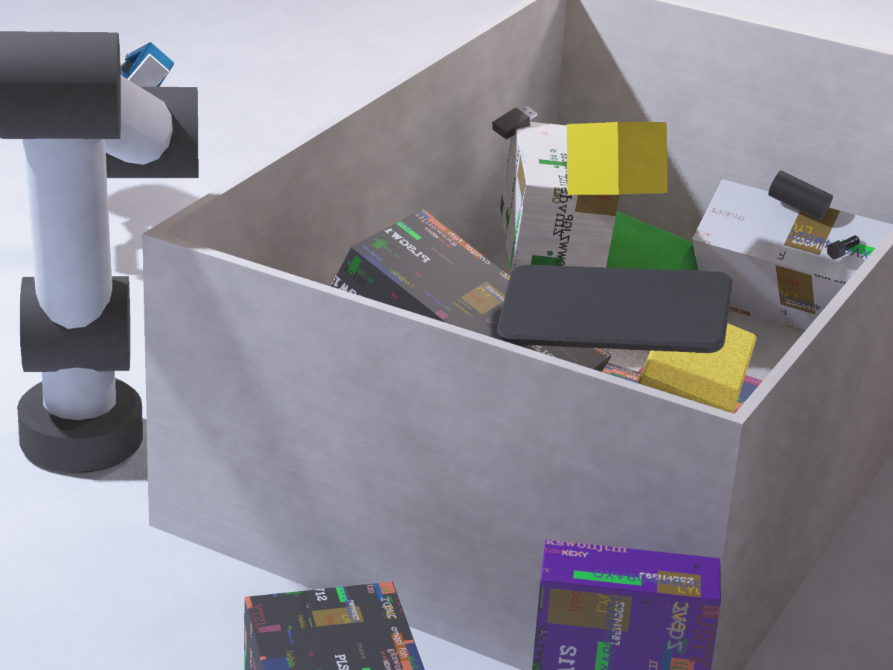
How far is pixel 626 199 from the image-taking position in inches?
69.46

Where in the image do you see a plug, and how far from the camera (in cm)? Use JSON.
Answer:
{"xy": [513, 121], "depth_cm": 157.8}

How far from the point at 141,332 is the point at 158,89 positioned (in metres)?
0.232

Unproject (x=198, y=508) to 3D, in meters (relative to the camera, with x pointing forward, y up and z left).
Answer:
(1.324, -0.115, 0.164)

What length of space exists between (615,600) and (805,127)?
717 mm

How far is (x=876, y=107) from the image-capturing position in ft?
5.296

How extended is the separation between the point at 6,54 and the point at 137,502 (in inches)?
13.20

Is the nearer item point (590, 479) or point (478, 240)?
point (590, 479)

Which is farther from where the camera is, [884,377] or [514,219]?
[514,219]

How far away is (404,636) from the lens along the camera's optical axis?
115.9cm

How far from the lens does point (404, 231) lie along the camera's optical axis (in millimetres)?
1352

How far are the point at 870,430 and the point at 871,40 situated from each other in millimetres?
955

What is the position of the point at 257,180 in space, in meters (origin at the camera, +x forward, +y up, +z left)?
(1.337, 0.103, 0.126)

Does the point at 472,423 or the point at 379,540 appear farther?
the point at 379,540

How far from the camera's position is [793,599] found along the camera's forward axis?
1320mm

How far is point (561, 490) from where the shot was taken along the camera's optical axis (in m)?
1.167

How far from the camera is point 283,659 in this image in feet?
3.720

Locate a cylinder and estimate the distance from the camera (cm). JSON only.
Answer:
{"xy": [800, 195], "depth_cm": 156.8}

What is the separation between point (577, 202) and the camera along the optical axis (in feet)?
4.898
